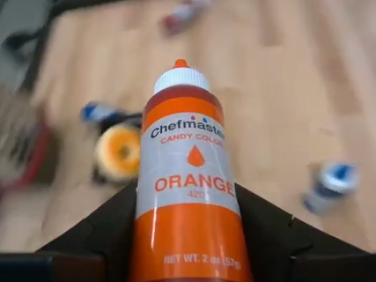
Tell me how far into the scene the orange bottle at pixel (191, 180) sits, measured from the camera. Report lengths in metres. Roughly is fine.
0.08 metres from the camera.

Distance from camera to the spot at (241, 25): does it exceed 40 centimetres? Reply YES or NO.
YES

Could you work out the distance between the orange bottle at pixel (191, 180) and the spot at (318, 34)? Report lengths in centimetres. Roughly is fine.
It's about 55 centimetres.

